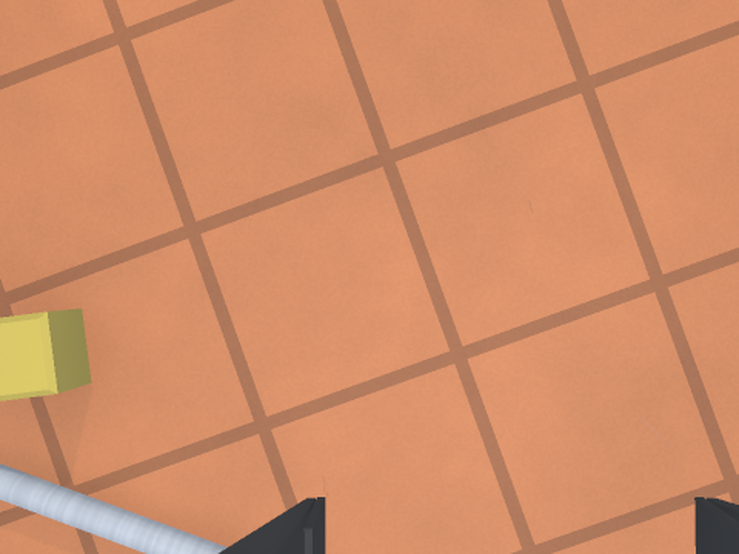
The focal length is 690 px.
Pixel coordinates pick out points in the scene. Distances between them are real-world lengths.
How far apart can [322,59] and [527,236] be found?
0.07 metres

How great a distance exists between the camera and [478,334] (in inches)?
6.50

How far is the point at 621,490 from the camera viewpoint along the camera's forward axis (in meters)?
0.16

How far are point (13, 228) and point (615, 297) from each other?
14.8 centimetres

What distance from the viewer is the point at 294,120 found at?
16.8 centimetres

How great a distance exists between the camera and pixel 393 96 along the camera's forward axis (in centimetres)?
16.7

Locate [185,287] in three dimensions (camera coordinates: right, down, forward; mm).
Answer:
(-45, 2, 170)

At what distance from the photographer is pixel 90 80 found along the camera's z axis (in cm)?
17.2

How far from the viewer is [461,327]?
6.52 inches

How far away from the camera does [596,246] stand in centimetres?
16.3

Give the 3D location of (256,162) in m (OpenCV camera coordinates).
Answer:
(-0.027, -0.028, 0.169)

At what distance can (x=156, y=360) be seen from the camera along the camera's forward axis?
171 mm

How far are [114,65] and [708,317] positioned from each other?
156mm

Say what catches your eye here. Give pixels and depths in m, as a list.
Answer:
- pen [82, 510]: 0.165 m
- block [28, 354]: 0.154 m

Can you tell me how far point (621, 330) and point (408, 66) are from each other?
0.267 ft
